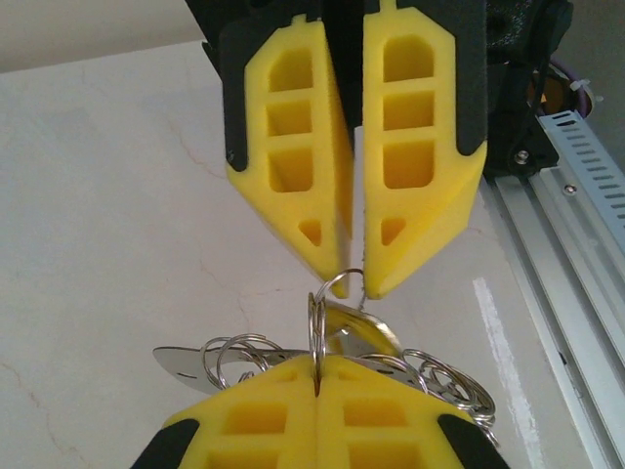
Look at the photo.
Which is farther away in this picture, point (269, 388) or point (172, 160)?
point (172, 160)
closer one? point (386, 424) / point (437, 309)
point (386, 424)
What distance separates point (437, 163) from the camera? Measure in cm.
8.0 centimetres
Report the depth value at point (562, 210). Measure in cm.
33.5 centimetres
